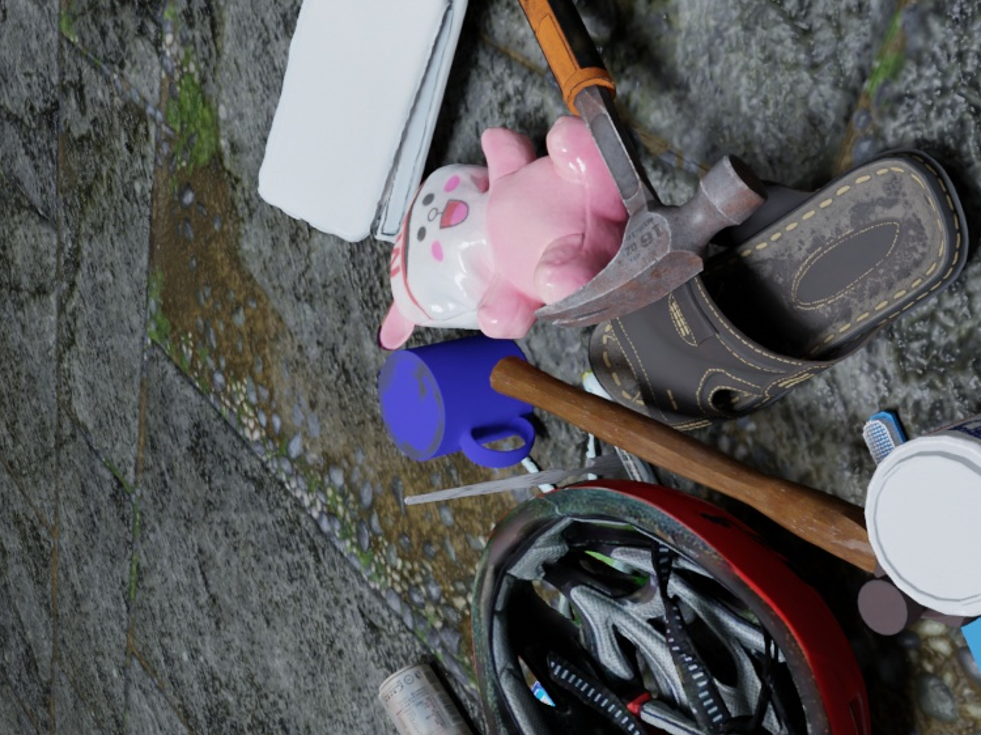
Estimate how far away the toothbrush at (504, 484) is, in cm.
76.3
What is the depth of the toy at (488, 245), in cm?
79.8
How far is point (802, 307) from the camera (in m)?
0.63
